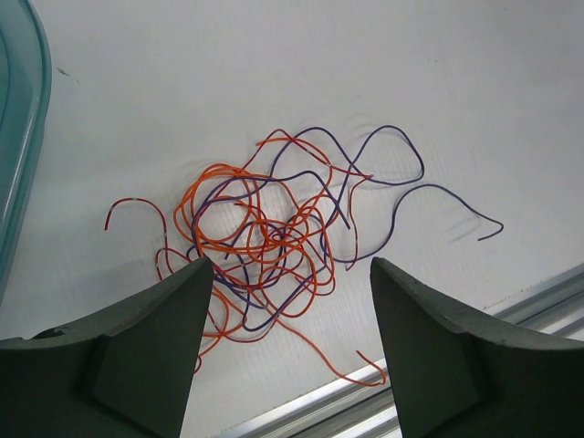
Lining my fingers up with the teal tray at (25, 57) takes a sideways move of 0.11 metres left.
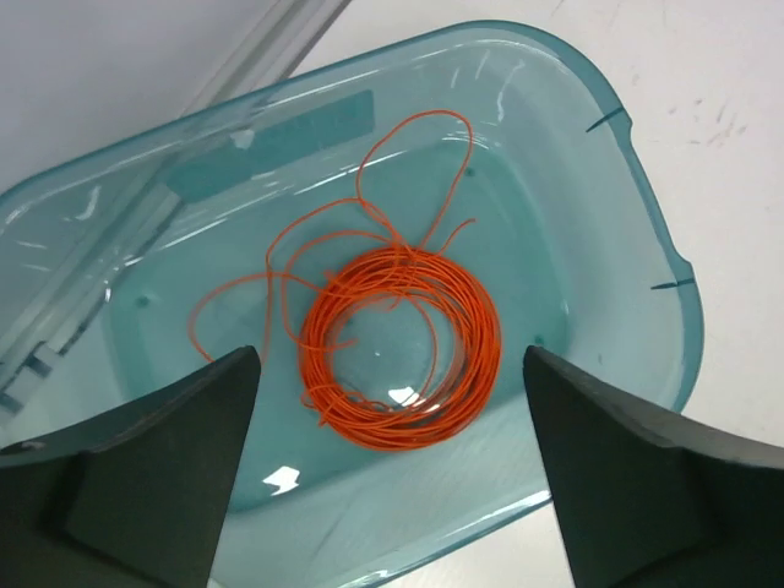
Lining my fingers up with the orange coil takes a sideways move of 0.01 metres right.
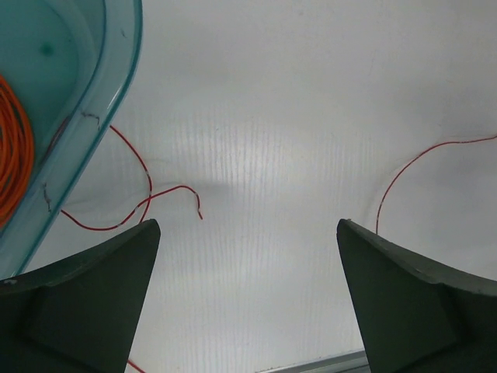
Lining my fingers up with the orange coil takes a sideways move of 0.14 metres left.
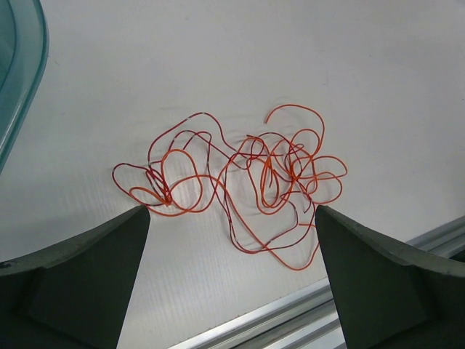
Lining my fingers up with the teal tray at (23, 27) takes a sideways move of 0.12 metres left.
